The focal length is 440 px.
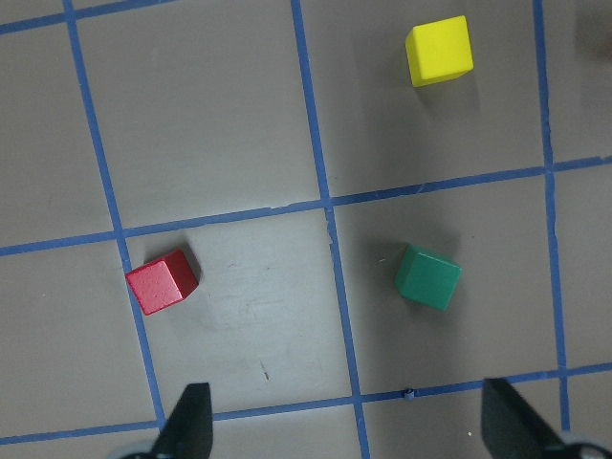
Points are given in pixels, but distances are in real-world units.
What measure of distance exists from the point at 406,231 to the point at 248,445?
32.3 cm

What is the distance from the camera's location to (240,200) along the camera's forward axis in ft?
1.621

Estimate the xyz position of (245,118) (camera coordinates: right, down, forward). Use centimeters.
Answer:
(-6.8, -12.2, 47.9)

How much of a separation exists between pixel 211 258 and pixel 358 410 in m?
0.252

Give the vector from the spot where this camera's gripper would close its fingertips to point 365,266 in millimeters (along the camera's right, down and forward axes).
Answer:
(52, -18, 342)

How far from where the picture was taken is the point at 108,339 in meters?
0.528

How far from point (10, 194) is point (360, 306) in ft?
1.370

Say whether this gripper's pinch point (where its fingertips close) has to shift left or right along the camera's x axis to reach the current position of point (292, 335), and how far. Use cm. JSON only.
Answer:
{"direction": "left", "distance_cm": 3.2}

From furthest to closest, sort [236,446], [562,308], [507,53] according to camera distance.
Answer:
[236,446], [562,308], [507,53]

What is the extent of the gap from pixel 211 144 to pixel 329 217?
5.97 inches

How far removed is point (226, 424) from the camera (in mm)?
540

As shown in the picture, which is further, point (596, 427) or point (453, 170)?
point (596, 427)

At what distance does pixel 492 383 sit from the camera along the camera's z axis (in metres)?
0.138

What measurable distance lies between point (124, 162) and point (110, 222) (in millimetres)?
71

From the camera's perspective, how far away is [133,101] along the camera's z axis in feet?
1.573

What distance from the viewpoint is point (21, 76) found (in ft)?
1.569

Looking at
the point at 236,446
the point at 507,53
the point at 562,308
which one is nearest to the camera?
the point at 507,53

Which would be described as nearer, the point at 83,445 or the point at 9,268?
the point at 9,268

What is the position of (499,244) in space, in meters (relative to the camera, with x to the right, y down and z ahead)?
(0.212, 0.014, 0.493)

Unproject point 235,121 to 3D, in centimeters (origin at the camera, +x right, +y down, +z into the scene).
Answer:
(-7.9, -11.8, 48.0)

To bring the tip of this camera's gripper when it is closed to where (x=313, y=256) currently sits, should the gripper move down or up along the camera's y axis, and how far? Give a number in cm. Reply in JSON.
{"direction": "up", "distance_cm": 2.9}

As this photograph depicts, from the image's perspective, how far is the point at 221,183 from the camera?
19.36 inches

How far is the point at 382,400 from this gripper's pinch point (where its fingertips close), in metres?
0.403

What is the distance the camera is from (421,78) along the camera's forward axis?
42.5cm

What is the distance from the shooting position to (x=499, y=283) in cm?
50.0

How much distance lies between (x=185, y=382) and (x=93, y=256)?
18.4 cm

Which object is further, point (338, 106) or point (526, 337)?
point (526, 337)
